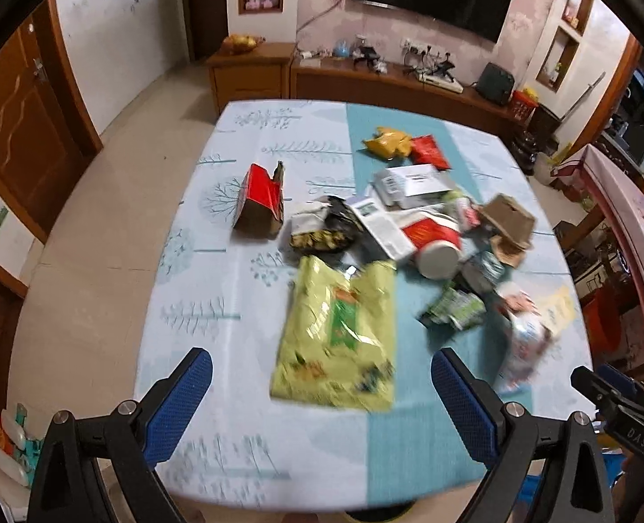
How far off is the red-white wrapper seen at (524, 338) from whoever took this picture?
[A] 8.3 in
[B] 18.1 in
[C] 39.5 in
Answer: [A] 8.3 in
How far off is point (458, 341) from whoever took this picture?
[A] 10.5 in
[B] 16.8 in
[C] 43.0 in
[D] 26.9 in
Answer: [A] 10.5 in
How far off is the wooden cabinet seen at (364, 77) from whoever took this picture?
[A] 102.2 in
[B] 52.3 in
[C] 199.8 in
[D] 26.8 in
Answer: [B] 52.3 in
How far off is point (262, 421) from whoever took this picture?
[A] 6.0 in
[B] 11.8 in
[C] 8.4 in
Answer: [C] 8.4 in
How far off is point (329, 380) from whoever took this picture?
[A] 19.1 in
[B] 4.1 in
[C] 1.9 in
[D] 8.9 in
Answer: [D] 8.9 in
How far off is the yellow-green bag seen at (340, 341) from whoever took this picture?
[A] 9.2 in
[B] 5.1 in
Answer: [A] 9.2 in
